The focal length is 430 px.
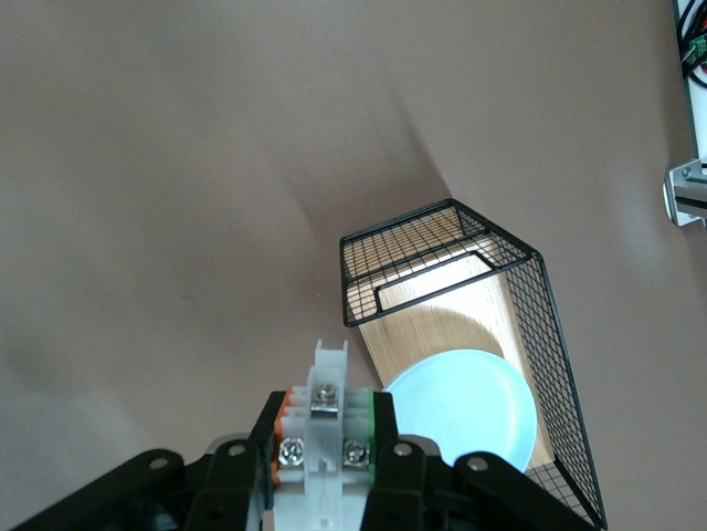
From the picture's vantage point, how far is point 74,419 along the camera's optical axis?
2.068ft

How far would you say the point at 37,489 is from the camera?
0.67 metres

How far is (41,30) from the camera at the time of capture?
475mm

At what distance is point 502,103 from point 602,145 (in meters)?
0.14

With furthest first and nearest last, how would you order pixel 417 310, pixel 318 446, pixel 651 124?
pixel 651 124, pixel 417 310, pixel 318 446

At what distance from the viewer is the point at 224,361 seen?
2.002 ft

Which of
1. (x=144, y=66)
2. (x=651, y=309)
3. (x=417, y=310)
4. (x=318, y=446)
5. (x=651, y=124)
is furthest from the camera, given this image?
(x=651, y=309)

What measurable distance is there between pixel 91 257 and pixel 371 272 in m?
0.39

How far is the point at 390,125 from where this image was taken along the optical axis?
0.52 m

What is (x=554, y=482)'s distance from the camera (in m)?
0.56

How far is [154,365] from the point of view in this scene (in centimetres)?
60.8

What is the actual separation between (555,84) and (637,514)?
0.73 m

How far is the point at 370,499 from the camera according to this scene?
90mm

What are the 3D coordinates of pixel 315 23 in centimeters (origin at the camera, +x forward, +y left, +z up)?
(48.4, 4.7, 28.0)

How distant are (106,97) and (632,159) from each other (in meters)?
0.66

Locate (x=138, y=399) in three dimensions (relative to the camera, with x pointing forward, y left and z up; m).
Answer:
(0.624, 0.321, -0.190)

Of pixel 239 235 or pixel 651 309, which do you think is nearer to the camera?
pixel 239 235

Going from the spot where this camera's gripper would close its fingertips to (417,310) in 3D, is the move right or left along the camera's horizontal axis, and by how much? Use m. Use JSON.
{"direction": "right", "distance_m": 0.070}

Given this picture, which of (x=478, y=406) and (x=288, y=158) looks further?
(x=288, y=158)

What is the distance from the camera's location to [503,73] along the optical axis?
20.03 inches

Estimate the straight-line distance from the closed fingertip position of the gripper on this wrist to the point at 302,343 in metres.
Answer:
0.45

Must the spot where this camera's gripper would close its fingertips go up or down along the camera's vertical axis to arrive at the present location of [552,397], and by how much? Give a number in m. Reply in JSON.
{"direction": "down", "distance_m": 0.063}

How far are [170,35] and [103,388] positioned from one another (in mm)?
484

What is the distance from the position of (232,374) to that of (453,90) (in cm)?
48.3

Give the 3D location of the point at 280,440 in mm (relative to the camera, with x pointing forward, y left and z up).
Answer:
(134, 24, -54)

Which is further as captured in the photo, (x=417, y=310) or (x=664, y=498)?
(x=664, y=498)

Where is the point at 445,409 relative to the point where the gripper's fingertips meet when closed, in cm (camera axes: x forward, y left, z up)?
(28.2, -10.3, -8.3)
